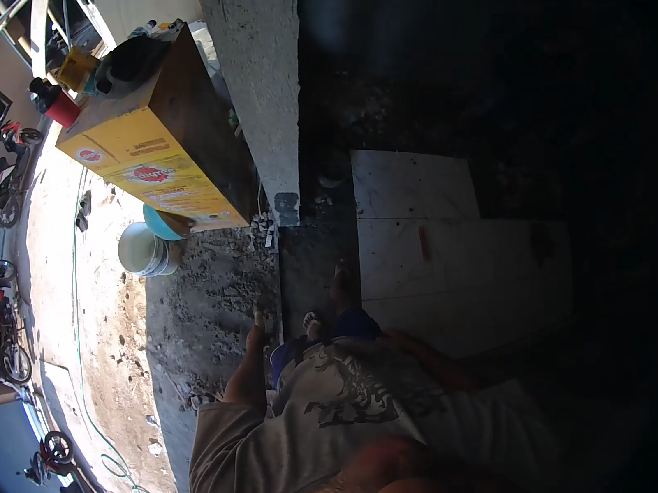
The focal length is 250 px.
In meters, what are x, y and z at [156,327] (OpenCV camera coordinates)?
(-1.212, 0.595, 1.426)

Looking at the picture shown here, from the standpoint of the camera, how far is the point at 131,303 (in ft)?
5.076

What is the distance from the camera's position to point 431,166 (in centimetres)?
166.7

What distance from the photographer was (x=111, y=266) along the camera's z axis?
155.0 centimetres

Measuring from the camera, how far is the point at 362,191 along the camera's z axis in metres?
1.623

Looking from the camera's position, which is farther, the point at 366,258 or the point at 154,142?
the point at 366,258

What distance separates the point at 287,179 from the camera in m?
0.825

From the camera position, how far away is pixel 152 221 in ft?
3.546

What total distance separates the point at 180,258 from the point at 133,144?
44.85 inches

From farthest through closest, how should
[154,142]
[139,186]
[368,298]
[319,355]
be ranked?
1. [368,298]
2. [139,186]
3. [154,142]
4. [319,355]

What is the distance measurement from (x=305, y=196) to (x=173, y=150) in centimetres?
102.1

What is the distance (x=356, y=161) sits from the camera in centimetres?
162.2

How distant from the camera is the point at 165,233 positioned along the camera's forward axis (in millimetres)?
1127

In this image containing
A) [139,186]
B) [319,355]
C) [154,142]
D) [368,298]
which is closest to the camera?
[319,355]

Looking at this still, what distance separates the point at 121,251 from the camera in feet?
3.626

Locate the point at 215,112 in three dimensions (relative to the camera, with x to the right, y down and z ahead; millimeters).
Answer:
(-508, -621, 961)

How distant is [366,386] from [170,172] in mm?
849

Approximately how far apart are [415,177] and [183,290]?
5.756 feet

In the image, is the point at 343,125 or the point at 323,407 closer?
the point at 323,407

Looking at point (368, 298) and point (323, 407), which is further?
point (368, 298)

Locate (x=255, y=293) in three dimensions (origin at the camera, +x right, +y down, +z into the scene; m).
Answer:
(-0.436, 0.283, 1.462)

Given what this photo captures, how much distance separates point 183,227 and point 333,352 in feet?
4.411

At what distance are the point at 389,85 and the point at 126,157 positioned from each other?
188.8cm
